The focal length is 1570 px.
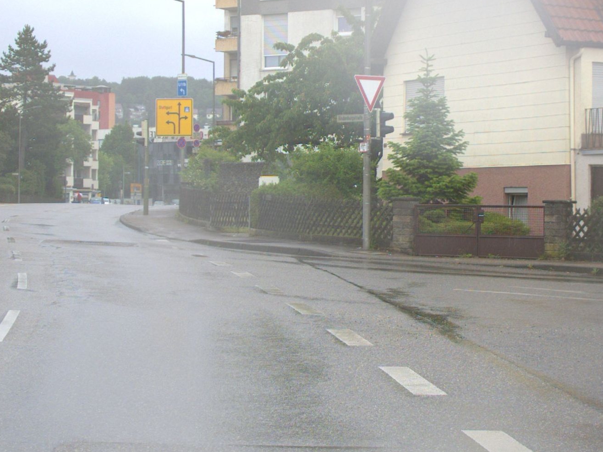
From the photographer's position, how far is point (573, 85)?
32910mm

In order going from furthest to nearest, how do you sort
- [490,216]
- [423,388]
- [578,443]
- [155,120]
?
[155,120] → [490,216] → [423,388] → [578,443]

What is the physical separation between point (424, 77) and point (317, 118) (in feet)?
17.0

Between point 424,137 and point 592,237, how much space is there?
9.57 metres

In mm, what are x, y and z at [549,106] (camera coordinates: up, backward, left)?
(2533, -33682, -5301)

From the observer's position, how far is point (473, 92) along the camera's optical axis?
36.1m

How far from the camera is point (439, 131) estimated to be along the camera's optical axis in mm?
32046

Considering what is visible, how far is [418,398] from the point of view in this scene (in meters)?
11.0

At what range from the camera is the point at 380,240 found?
31.7 m

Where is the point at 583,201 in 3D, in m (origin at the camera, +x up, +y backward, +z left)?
(0.44, -28.83, -5.16)

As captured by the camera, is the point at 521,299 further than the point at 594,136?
No

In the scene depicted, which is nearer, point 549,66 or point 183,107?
point 549,66

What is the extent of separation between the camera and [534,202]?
3460 centimetres

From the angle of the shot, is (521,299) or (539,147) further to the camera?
(539,147)

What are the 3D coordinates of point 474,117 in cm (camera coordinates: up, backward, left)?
(248, -3607, -396)

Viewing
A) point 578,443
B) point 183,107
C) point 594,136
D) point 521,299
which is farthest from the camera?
point 183,107

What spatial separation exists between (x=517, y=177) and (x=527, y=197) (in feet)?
1.66

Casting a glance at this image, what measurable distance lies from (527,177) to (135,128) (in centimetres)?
3021

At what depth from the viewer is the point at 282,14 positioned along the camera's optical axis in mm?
64654

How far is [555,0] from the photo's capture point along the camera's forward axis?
32899mm

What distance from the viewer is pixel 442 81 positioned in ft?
107

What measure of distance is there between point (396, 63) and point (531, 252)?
10401 mm

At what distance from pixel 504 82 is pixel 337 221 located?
5117 mm
